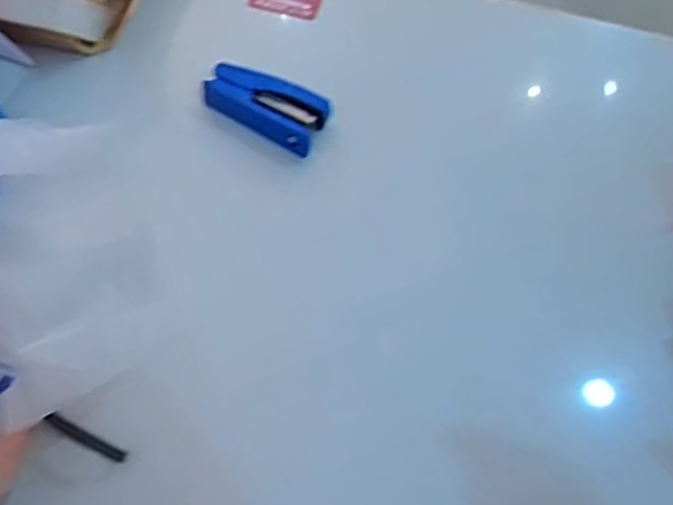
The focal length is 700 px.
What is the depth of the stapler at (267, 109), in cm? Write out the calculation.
Edges: (213, 69), (323, 128)
Real span ≈ 11.8 cm
Span in the image = √((323 - 213)² + (128 - 69)²) = 125 px
Distance from the camera = focal length × real span / span in the image = 700 × 11.8 / 125 = 66.1 cm
